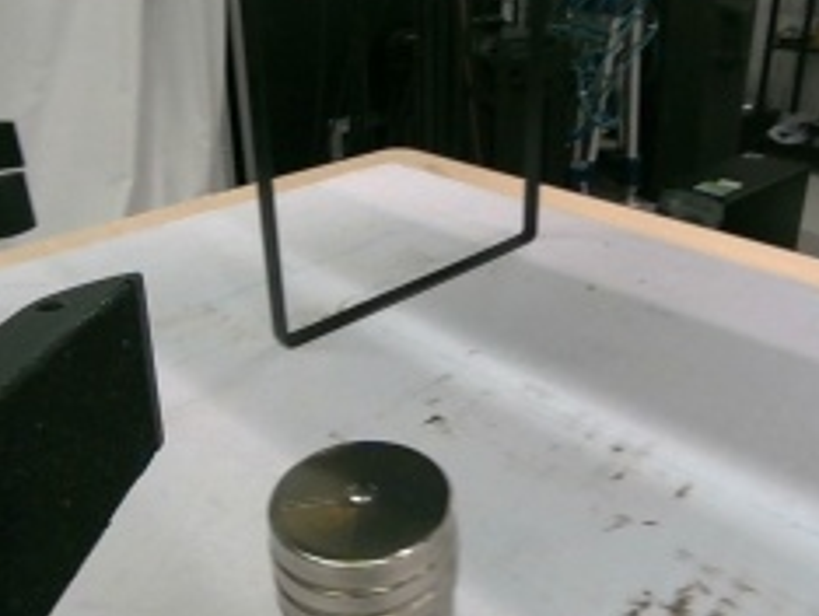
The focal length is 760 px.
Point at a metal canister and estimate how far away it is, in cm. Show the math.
Location: (358, 502)
Edges: (274, 558), (453, 558)
Apparent size = 453 - 274 = 179 px
Actual size ≈ 3.7 cm
Depth = focal length · actual size / apparent size = 760 · 3.7 / 179 = 15.7 cm
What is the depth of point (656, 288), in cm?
43.9
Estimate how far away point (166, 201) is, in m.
1.79
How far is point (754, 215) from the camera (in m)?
1.67
